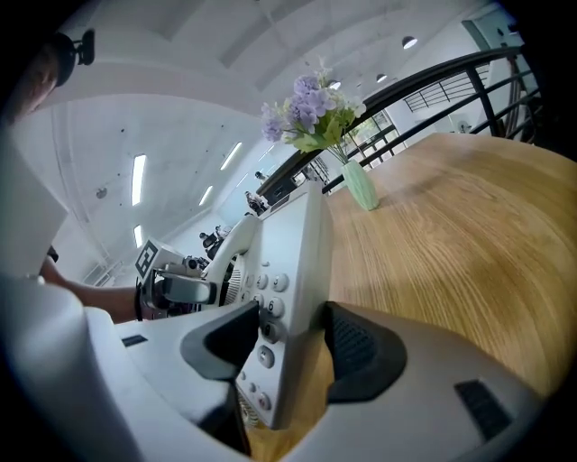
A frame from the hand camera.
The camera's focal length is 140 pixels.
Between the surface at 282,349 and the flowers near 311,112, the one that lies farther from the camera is the flowers near 311,112.
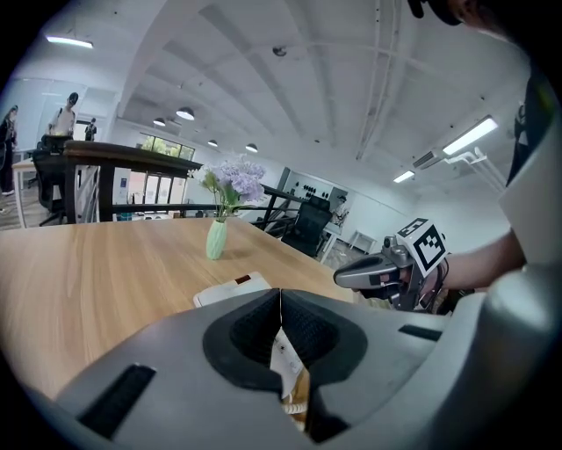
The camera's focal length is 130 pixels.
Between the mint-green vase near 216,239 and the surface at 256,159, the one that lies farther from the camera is the surface at 256,159.
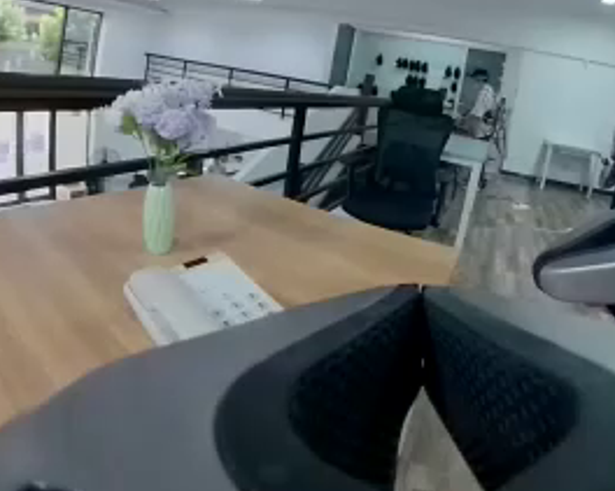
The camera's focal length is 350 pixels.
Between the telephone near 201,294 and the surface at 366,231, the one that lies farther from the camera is the surface at 366,231.
